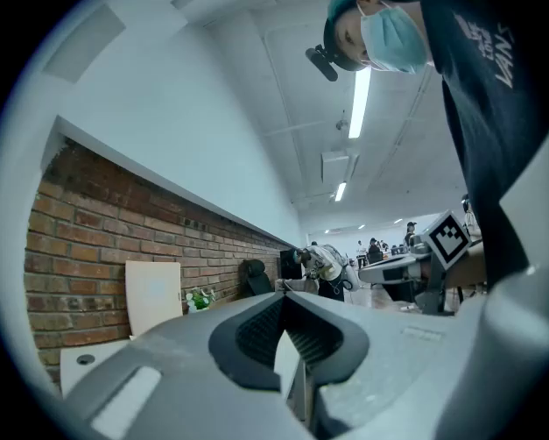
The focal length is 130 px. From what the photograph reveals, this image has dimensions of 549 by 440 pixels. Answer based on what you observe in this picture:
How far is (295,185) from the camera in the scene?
364.0cm

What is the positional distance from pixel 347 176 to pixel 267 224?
241.9 centimetres

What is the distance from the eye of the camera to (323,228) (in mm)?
4343

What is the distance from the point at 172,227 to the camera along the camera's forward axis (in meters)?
0.618

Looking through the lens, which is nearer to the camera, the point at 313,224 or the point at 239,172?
the point at 239,172

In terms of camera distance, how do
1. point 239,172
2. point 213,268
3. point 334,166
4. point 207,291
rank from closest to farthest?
point 207,291 < point 213,268 < point 239,172 < point 334,166

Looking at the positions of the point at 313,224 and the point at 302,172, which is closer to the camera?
the point at 302,172

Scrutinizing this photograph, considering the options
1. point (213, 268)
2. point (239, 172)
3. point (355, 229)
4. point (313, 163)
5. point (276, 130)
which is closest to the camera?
point (213, 268)

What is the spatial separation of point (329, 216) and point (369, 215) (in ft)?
4.672

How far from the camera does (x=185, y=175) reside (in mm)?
571

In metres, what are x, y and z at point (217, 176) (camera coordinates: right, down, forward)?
(-0.378, -0.288, 0.823)

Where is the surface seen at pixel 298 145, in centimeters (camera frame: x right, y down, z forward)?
(44.6, -145.3, 234.6)

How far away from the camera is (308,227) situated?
14.813ft

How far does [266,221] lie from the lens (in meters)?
1.640

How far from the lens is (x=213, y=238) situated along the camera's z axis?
90.7 centimetres

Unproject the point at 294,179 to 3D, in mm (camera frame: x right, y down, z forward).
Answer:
(525, -1077, 3379)

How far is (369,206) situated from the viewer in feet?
13.071

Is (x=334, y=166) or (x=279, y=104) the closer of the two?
(x=279, y=104)

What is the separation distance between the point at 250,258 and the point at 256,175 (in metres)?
0.936

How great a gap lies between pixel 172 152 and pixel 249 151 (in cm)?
102.7

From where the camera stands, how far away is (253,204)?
132.3 cm

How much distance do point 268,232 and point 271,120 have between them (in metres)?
1.738

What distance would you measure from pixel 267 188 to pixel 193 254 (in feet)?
4.501
